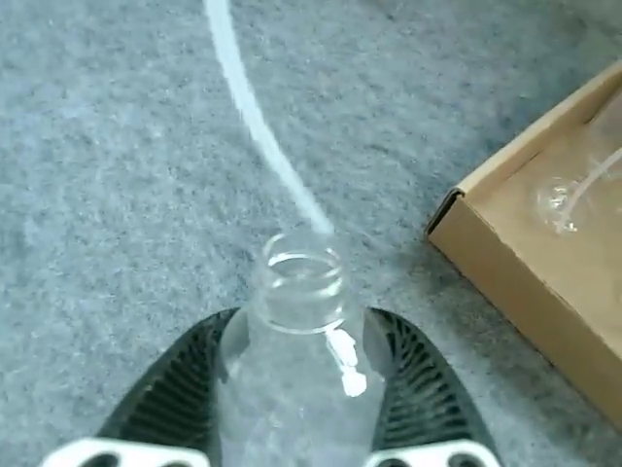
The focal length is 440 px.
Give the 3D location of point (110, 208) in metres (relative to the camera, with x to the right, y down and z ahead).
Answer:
(-0.099, -0.012, 0.206)

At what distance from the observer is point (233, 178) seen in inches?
8.76

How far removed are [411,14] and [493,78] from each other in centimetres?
7.3

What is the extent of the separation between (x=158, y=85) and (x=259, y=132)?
6.3 centimetres

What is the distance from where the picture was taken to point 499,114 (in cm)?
26.8

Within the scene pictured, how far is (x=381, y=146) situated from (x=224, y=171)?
3.45 inches

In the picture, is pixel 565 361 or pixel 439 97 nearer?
pixel 565 361

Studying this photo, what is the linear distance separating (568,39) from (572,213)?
153 millimetres

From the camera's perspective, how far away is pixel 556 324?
0.177 m

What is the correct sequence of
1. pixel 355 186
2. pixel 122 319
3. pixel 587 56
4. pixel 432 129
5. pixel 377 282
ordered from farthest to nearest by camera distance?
pixel 587 56, pixel 432 129, pixel 355 186, pixel 377 282, pixel 122 319

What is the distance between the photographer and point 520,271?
0.176 metres

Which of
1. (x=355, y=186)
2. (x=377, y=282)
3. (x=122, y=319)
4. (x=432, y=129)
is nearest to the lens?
(x=122, y=319)

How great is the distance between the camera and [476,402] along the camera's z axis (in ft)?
0.602

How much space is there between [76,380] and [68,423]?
0.015 metres

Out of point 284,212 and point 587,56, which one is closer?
point 284,212

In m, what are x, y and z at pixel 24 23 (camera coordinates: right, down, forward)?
(-0.174, -0.123, 0.254)

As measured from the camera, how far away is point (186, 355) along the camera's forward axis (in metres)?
0.098

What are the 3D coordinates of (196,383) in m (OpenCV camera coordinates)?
(-0.026, 0.032, 0.093)

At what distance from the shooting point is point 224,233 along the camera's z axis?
20.7 cm

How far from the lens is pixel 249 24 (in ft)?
0.911

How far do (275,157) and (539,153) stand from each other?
0.498ft

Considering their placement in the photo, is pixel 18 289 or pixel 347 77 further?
pixel 347 77

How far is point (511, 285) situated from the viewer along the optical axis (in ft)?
0.607
